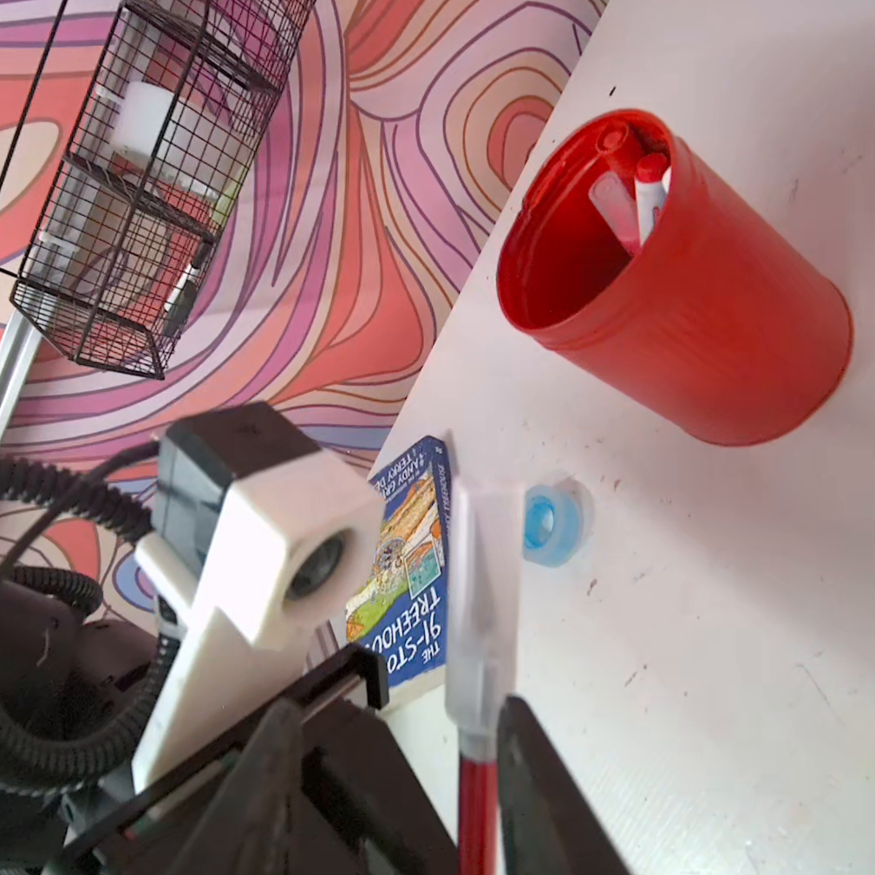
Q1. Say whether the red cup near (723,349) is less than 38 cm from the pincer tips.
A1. yes

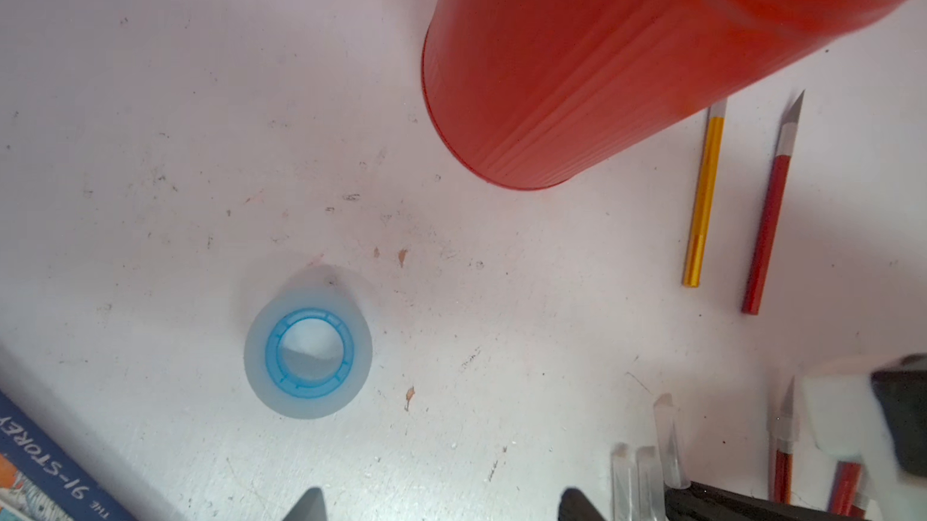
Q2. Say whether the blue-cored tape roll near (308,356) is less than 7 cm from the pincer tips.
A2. no

